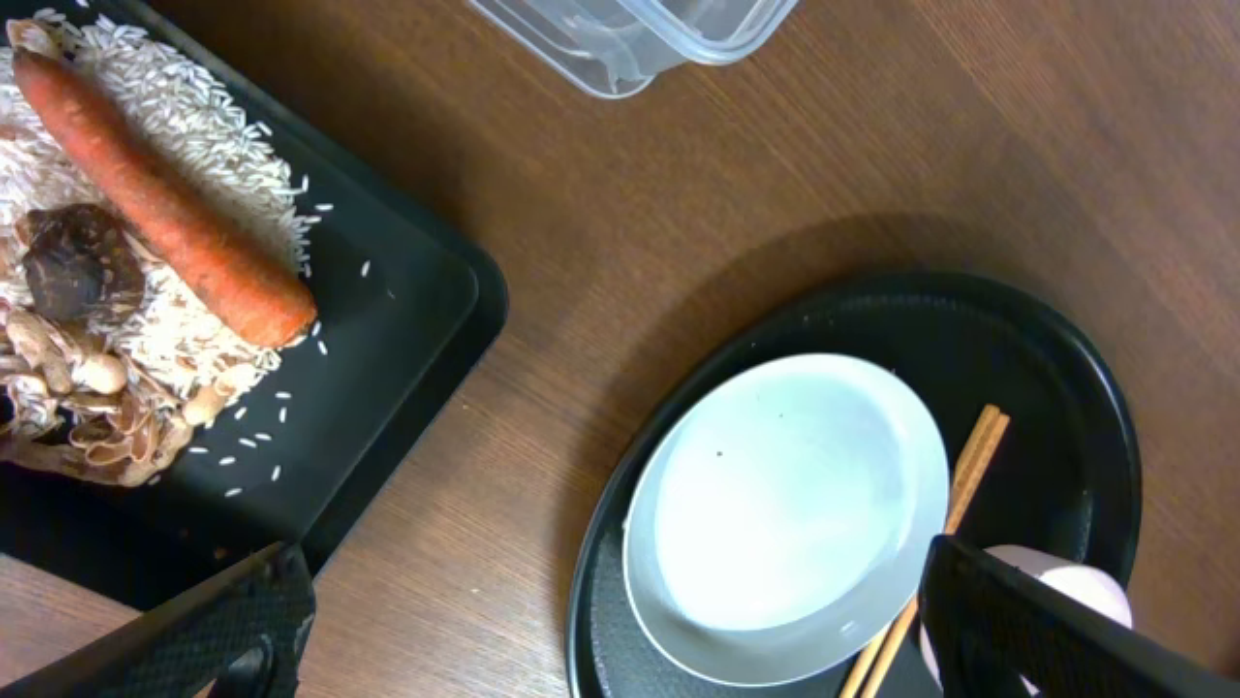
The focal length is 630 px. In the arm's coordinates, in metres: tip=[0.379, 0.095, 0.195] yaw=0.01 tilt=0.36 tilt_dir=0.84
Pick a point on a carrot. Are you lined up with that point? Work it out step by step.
Carrot: pixel (252, 291)
Spot straight below the gripper: (509, 342)
Offset right in the picture ≈ -0.095 m
Offset up in the picture ≈ 0.029 m
Picture right, in the arm's axes = (cos(yaw), sin(yaw)) = (cos(0.01), sin(0.01)) = (1.000, 0.010)
Picture up, in the arm's axes = (-sin(yaw), cos(yaw)) = (-0.010, 1.000)
Move = offset right × picture right + offset up × picture up = -0.095 × (1.000, 0.010) + 0.029 × (-0.010, 1.000) = (-0.095, 0.028) m
Target = tip + move = (0.379, 0.095) + (-0.095, 0.028) = (0.284, 0.123) m
Distance to move = √((-0.095)² + 0.028²) = 0.099 m
Lined up (within 0.02 m)? 0.099 ≥ 0.02, so no
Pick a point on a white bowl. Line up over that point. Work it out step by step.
White bowl: pixel (789, 505)
Spot straight below the gripper: (509, 342)
Offset right in the picture ≈ 0.148 m
Offset up in the picture ≈ -0.095 m
Picture right, in the arm's axes = (cos(yaw), sin(yaw)) = (cos(0.01), sin(0.01)) = (1.000, 0.010)
Picture up, in the arm's axes = (-sin(yaw), cos(yaw)) = (-0.010, 1.000)
Move = offset right × picture right + offset up × picture up = 0.148 × (1.000, 0.010) + (-0.095) × (-0.010, 1.000) = (0.149, -0.094) m
Target = tip + move = (0.379, 0.095) + (0.149, -0.094) = (0.528, 0.001) m
Distance to move = √(0.149² + (-0.094)²) = 0.176 m
Lined up before the move (within 0.02 m)? 0.176 ≥ 0.02, so no
